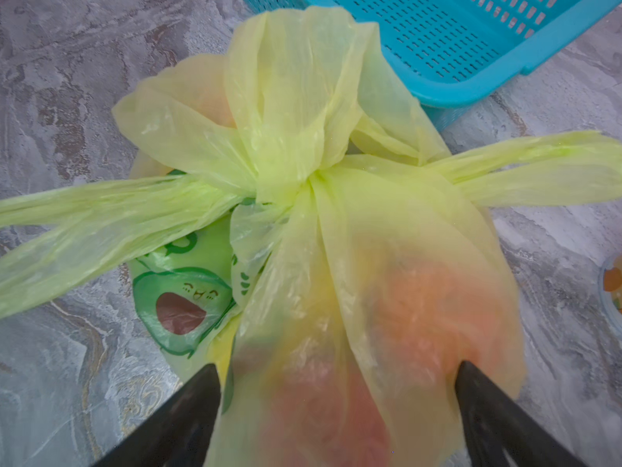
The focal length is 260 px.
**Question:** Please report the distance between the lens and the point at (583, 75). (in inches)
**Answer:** 9.8

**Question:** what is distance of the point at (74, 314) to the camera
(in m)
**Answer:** 0.215

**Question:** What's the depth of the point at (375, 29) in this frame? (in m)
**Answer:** 0.100

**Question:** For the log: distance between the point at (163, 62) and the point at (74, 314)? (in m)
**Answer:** 0.245

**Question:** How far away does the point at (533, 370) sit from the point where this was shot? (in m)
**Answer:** 0.171

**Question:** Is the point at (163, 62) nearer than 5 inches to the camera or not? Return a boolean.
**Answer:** false

